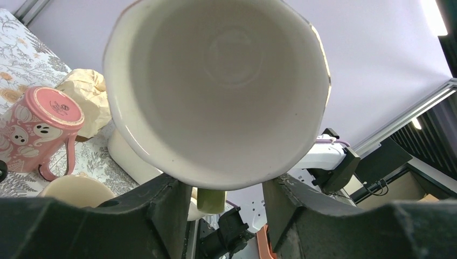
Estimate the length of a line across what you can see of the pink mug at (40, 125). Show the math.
Real span: about 13.7 cm
Endpoints: (31, 171), (48, 87)
Span in pixels = sqrt((48 - 31)^2 + (171 - 87)^2) = 86 px
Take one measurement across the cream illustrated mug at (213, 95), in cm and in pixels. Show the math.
Real span: about 7.7 cm
Endpoints: (108, 95), (328, 95)
Span in pixels = 328 - 108 = 220 px
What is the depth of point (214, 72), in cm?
10.1
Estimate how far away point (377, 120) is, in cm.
85.8
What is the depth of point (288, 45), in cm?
8.5
